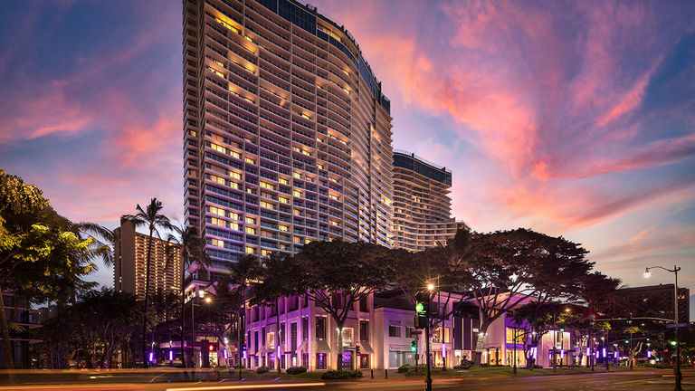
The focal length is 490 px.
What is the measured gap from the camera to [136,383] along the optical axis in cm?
3406

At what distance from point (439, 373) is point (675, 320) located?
25.5 m

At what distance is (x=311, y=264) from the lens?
52.5 m

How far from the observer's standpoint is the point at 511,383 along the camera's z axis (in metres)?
40.0

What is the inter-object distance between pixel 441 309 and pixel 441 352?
685 centimetres

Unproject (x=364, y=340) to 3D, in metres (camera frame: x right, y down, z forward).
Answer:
(2.31, 20.07, 67.69)

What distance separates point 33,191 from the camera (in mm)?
24406

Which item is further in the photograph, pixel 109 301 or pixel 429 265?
pixel 109 301

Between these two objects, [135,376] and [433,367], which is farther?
[433,367]

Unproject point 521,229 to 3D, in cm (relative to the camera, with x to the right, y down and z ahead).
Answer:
(2116, 412, 5950)

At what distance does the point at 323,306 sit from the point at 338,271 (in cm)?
747

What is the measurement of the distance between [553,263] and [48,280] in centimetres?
5394

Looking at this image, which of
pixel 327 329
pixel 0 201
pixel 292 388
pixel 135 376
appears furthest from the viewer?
pixel 327 329

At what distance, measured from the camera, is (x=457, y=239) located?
57.7 m

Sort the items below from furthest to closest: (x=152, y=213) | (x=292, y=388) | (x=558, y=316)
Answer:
(x=558, y=316) > (x=152, y=213) > (x=292, y=388)

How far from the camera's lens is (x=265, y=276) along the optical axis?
252ft

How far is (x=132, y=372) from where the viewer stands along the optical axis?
4866 centimetres

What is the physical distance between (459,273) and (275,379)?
80.2ft

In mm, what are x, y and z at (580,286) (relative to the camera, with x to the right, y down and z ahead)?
(31668, 12360, 66562)

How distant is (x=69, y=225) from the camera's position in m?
32.1

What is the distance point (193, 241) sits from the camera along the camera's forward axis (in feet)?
202

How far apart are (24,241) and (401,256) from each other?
3799cm

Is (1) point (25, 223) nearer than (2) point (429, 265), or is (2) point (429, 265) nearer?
(1) point (25, 223)
